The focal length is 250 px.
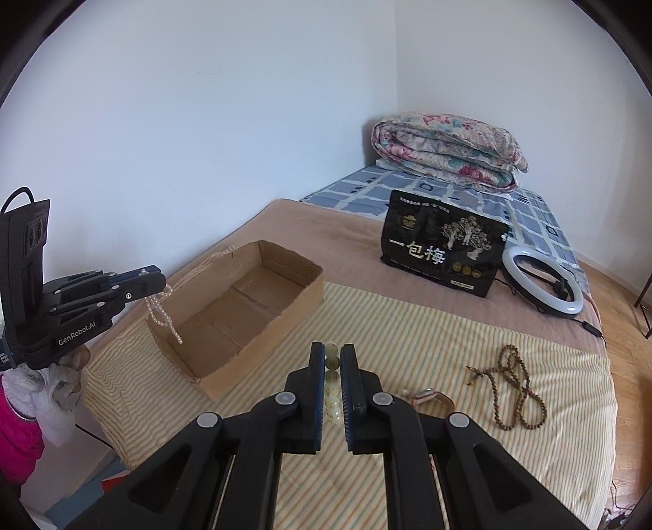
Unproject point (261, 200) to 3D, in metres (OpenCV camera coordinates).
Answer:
(-0.194, -0.243, 0.692)

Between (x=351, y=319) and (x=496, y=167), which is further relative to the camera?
(x=496, y=167)

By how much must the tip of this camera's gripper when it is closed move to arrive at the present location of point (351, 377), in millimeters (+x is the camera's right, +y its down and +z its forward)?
(8, -2, -42)

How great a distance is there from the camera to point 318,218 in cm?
66.0

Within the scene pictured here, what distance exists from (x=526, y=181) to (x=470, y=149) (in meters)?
0.639

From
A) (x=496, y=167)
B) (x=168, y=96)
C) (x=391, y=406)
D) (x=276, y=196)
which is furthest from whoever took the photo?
(x=496, y=167)

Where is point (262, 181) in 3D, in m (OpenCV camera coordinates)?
(-0.189, -0.294, 0.664)

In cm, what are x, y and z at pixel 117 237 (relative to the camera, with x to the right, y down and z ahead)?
(-41.7, -9.0, 36.0)

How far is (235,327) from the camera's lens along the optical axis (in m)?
0.377

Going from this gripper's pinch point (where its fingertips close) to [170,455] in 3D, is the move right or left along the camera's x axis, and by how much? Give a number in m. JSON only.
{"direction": "left", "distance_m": 0.042}

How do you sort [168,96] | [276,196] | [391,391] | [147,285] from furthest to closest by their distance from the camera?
1. [276,196]
2. [168,96]
3. [391,391]
4. [147,285]

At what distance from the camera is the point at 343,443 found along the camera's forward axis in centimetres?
24.7

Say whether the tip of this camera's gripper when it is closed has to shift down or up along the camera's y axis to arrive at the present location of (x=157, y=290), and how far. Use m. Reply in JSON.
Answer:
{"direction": "up", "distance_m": 0.031}

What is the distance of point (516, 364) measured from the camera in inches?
11.51

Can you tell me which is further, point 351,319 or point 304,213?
point 304,213

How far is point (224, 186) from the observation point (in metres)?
0.557

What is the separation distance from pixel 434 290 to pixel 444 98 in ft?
4.514

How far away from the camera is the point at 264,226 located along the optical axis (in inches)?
25.06

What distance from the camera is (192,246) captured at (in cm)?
54.0

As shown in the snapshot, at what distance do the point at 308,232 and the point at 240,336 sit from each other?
33.5 cm

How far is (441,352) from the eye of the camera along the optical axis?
13.17 inches

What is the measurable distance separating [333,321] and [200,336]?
0.217 m

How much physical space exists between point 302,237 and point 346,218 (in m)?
0.145

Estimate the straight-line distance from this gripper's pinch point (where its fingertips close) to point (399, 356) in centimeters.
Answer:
24.0

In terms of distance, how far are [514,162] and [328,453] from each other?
1.175 metres

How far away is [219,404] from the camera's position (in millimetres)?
284

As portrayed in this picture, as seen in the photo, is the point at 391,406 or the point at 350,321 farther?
the point at 350,321
